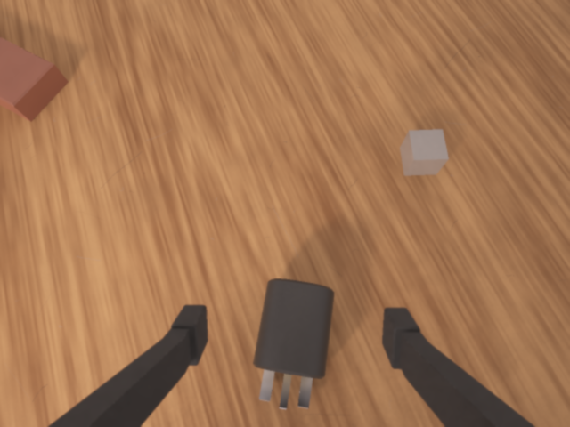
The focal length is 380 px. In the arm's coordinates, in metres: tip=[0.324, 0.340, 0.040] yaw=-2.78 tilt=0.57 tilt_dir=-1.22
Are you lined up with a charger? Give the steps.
Charger: at (294, 336)
Spot straight below the gripper: (293, 334)
Error right in the picture ~ 0.000 m
Error up in the picture ~ 0.000 m
Picture right, in the arm's axes = (cos(yaw), sin(yaw)) = (cos(-2.78), sin(-2.78)) = (-0.935, -0.354)
Picture up, in the arm's axes = (-sin(yaw), cos(yaw)) = (0.354, -0.935)
Move = error right * picture right + error up * picture up = 0.000 * (-0.935, -0.354) + 0.000 * (0.354, -0.935) = (0.000, 0.000) m
Target = tip + move = (0.324, 0.340) + (0.000, 0.000) = (0.324, 0.340) m
Distance to move = sqrt(0.000**2 + 0.000**2) = 0.000 m
Lined up (within 0.02 m)? 0.000 < 0.02, so yes
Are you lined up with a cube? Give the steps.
Cube: at (423, 152)
Spot straight below the gripper: (293, 334)
Error right in the picture ~ 0.087 m
Error up in the picture ~ 0.120 m
Picture right, in the arm's axes = (cos(yaw), sin(yaw)) = (cos(-2.78), sin(-2.78)) = (-0.935, -0.354)
Picture up, in the arm's axes = (-sin(yaw), cos(yaw)) = (0.354, -0.935)
Move = error right * picture right + error up * picture up = 0.087 * (-0.935, -0.354) + 0.120 * (0.354, -0.935) = (-0.039, -0.143) m
Target = tip + move = (0.324, 0.340) + (-0.039, -0.143) = (0.285, 0.197) m
Distance to move = sqrt((-0.039)**2 + (-0.143)**2) = 0.148 m
Lined up (within 0.02 m)? 0.148 >= 0.02, so no
